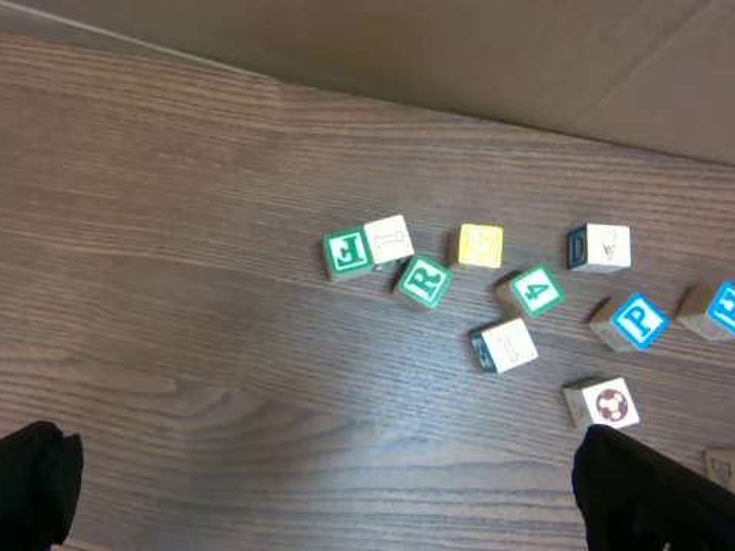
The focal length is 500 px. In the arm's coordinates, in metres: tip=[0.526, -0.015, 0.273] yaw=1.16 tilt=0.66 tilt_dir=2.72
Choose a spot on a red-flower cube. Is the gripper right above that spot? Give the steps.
Red-flower cube: pixel (610, 404)
Going straight down, the gripper lands at: (303, 400)
Error right in the image ≈ 0.208 m
Error up in the image ≈ -0.001 m
Image right, in the arm's axes = (cos(yaw), sin(yaw)) = (cos(1.16), sin(1.16)) = (0.399, 0.917)
Image up, in the arm's axes = (-sin(yaw), cos(yaw)) = (-0.917, 0.399)
Move = error right × image right + error up × image up = 0.208 × (0.399, 0.917) + (-0.001) × (-0.917, 0.399) = (0.084, 0.190) m
New position = tip + move = (0.526, -0.015) + (0.084, 0.190) = (0.610, 0.175) m
Distance to move = √(0.084² + 0.190²) = 0.208 m
Lined up (within 0.02 m)? 0.208 ≥ 0.02, so no
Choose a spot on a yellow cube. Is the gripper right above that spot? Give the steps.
Yellow cube: pixel (480, 247)
Going straight down, the gripper lands at: (303, 400)
Error right in the image ≈ 0.125 m
Error up in the image ≈ 0.108 m
Image right, in the arm's axes = (cos(yaw), sin(yaw)) = (cos(1.16), sin(1.16)) = (0.399, 0.917)
Image up, in the arm's axes = (-sin(yaw), cos(yaw)) = (-0.917, 0.399)
Move = error right × image right + error up × image up = 0.125 × (0.399, 0.917) + 0.108 × (-0.917, 0.399) = (-0.049, 0.158) m
New position = tip + move = (0.526, -0.015) + (-0.049, 0.158) = (0.477, 0.143) m
Distance to move = √((-0.049)² + 0.158²) = 0.165 m
Lined up (within 0.02 m)? 0.165 ≥ 0.02, so no
